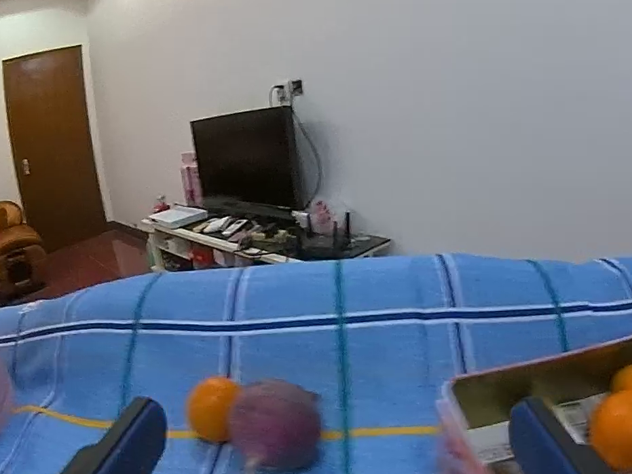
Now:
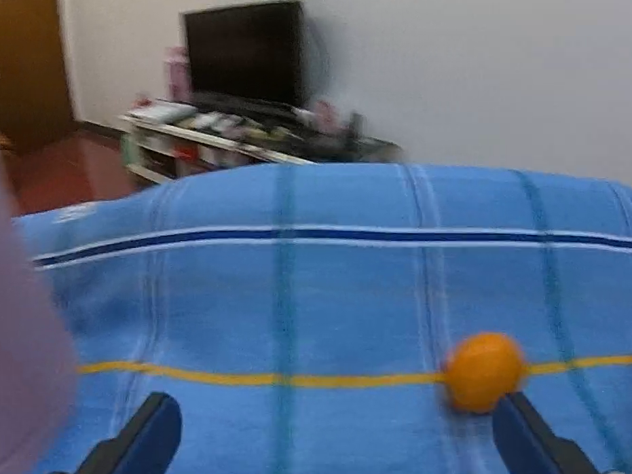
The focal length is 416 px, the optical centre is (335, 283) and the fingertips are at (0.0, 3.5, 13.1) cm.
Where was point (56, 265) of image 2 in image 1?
[7, 343]
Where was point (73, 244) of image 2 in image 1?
[22, 329]
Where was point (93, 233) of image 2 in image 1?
[35, 323]
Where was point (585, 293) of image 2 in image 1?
[379, 369]
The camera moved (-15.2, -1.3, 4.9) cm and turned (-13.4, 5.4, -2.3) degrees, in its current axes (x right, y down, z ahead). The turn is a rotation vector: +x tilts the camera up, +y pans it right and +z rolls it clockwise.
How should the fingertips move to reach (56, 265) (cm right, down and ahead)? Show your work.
Match in image 1: (7, 343)
Lens distortion: too large to triangulate
Estimated depth ≈ 23.3 cm
Right of the camera ≈ -18.7 cm
Down from the camera ≈ -1.2 cm
From the fingertips = (right, down, depth) − fingertips = (-18.7, -1.2, 23.3) − (0.0, 3.5, 13.1) = (-18.7, -4.7, 10.2) cm
Between the fingers? no
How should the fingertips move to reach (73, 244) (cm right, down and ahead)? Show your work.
Match in image 1: (22, 329)
Lens distortion: too large to triangulate
Estimated depth ≈ 23.5 cm
Right of the camera ≈ -17.4 cm
Down from the camera ≈ -2.6 cm
From the fingertips = (right, down, depth) − fingertips = (-17.4, -2.6, 23.5) − (0.0, 3.5, 13.1) = (-17.4, -6.1, 10.4) cm
Between the fingers? no
